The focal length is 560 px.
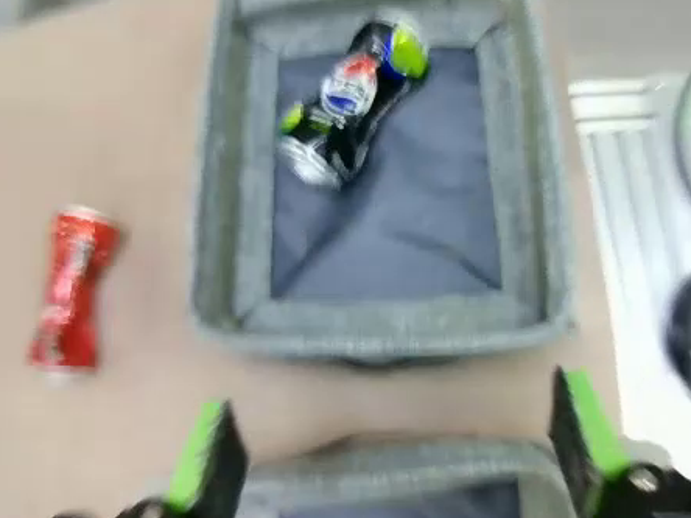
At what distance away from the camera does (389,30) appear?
382 mm

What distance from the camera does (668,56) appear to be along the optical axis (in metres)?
1.282

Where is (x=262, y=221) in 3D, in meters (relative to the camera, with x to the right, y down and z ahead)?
(-0.060, -0.027, 0.404)

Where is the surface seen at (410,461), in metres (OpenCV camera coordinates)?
(0.032, 0.103, 0.274)

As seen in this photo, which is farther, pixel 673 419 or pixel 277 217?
pixel 673 419

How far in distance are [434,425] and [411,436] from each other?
0.057ft

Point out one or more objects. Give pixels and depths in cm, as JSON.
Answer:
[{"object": "black can", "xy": [346, 103], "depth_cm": 37.5}, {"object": "crushed red can", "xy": [72, 313], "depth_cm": 37.4}, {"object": "Can basket", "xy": [221, 179], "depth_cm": 37.7}]

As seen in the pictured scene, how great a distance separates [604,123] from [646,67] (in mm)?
966

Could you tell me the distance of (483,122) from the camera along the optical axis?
406 millimetres

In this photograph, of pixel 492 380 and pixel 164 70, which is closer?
pixel 492 380

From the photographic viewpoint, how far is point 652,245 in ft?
1.668

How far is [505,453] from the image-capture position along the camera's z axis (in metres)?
0.257

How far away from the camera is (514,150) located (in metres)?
0.393

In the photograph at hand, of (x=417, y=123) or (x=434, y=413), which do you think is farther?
(x=417, y=123)

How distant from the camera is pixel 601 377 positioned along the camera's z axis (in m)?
0.354

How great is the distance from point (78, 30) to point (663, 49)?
4.673 ft

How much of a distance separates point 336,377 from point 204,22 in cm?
33.2

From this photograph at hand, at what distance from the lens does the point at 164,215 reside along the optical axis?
1.405 ft
